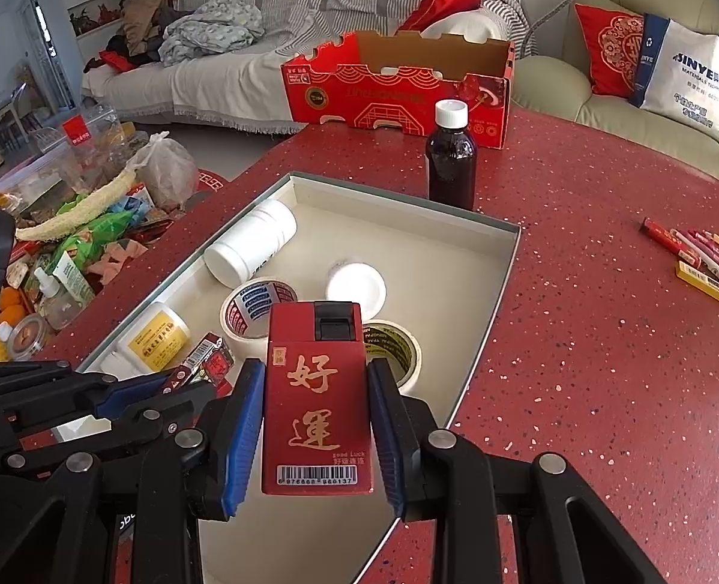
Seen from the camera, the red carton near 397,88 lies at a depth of 381 millimeters.
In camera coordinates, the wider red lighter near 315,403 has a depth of 111 millimeters.
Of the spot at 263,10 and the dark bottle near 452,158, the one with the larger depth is the spot at 263,10.
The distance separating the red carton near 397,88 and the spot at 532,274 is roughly 265 millimeters.
